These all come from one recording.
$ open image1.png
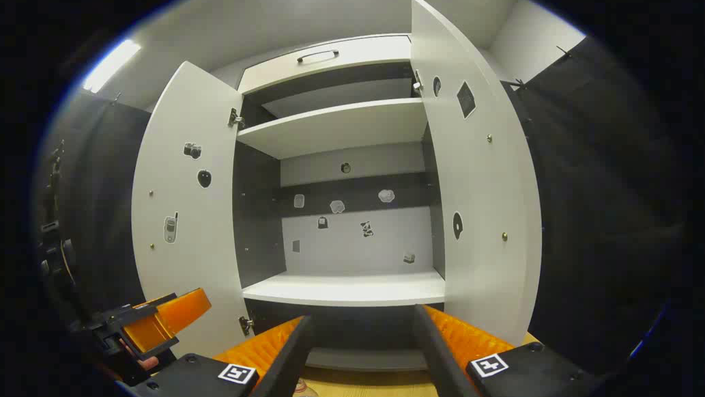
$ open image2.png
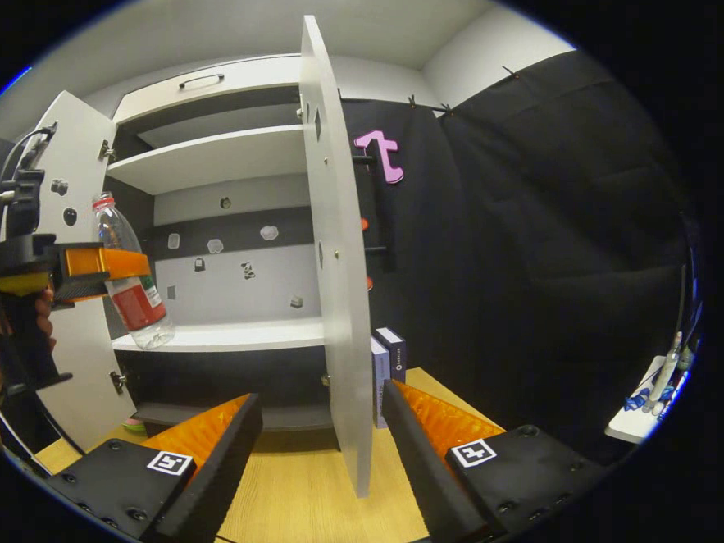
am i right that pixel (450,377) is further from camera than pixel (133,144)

yes

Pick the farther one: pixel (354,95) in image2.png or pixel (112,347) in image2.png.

Pixel (354,95) in image2.png is further away.

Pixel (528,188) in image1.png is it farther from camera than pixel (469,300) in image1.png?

no

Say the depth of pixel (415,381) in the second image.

Somewhere near 91.7 centimetres.

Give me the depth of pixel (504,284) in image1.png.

Depth: 14.5 centimetres.

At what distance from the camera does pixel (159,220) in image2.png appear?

It's about 60.2 centimetres away.

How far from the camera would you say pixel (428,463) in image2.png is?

6.7 centimetres, roughly.

